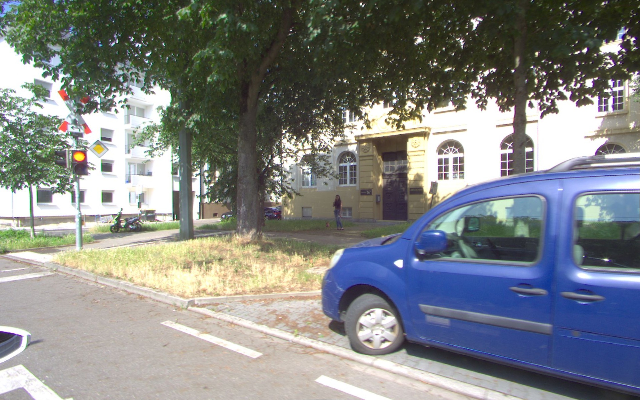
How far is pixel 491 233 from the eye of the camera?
268cm

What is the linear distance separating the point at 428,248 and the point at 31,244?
13.8 m

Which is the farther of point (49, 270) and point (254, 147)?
point (254, 147)

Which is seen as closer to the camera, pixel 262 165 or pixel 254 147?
pixel 254 147

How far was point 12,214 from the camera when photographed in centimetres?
2558

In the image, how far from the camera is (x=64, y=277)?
678cm

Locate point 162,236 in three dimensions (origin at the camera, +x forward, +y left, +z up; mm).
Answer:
(14126, 6826, -1242)

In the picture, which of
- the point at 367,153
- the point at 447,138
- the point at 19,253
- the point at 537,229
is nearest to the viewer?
the point at 537,229

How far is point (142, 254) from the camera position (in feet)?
27.6

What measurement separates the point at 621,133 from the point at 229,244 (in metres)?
23.2

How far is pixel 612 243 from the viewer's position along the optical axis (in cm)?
344

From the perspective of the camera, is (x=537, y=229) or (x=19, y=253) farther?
(x=19, y=253)

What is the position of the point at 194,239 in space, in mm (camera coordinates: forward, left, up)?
(12248, 4728, -1197)

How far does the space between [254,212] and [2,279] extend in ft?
19.0

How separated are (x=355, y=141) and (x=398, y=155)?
10.1ft

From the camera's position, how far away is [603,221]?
85.8 inches

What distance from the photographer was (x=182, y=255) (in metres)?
8.10

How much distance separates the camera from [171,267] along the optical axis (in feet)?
22.9

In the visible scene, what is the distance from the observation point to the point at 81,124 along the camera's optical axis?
10194 mm

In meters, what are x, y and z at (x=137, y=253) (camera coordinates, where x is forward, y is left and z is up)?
(8.63, 4.82, -1.19)

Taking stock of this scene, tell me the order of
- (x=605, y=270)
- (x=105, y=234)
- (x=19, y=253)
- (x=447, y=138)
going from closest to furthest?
(x=605, y=270) < (x=19, y=253) < (x=105, y=234) < (x=447, y=138)

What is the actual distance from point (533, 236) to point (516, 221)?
157mm

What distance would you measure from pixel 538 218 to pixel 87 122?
39.7ft
